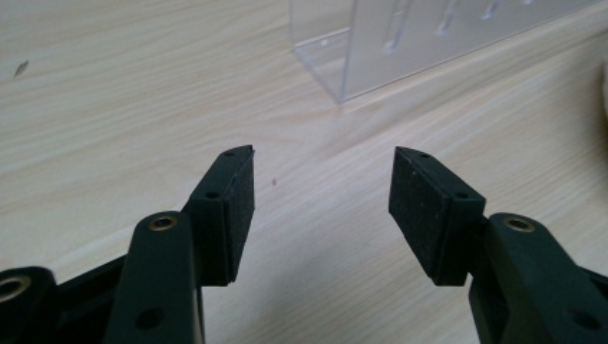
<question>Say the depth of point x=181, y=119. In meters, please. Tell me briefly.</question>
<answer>The image puts point x=181, y=119 at a depth of 0.181 meters.</answer>
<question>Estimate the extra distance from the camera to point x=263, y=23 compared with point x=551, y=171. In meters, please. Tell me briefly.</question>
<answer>Relative to point x=551, y=171, point x=263, y=23 is further back by 0.076 meters.</answer>
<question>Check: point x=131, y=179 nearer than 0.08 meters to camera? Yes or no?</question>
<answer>no</answer>
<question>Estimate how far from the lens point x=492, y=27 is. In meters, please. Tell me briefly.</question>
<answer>In camera coordinates, point x=492, y=27 has a depth of 0.209 meters.</answer>
